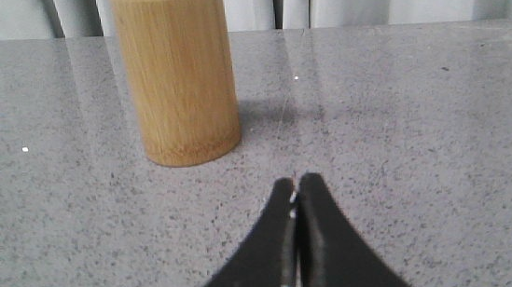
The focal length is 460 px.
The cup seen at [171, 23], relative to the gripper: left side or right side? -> left
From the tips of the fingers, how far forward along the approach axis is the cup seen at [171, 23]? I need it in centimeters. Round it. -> approximately 20 centimetres
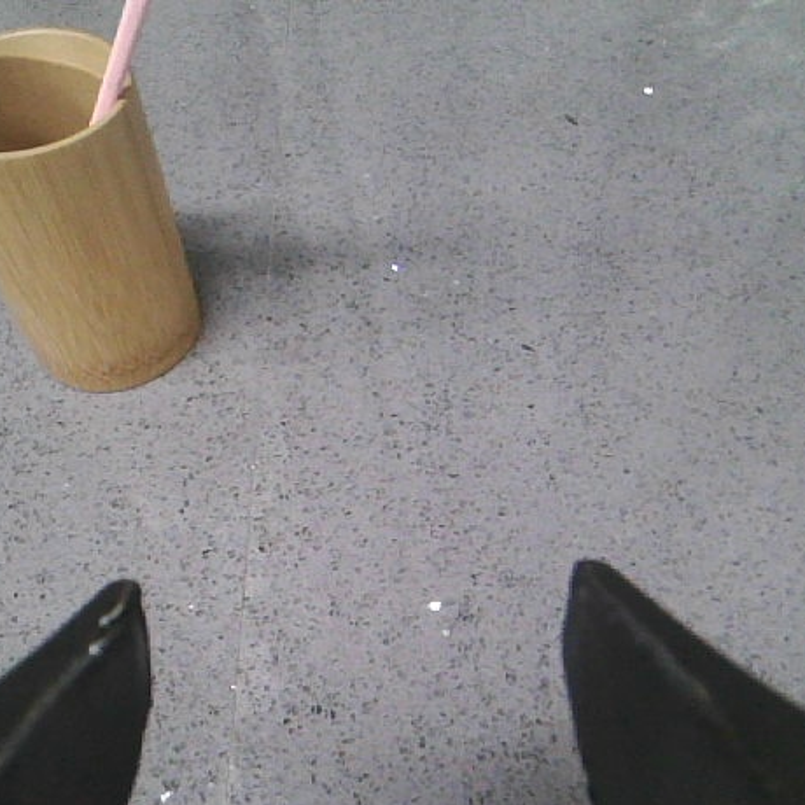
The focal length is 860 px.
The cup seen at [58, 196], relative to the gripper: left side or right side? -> left
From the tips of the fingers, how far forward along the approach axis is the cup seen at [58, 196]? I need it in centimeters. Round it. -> approximately 20 centimetres
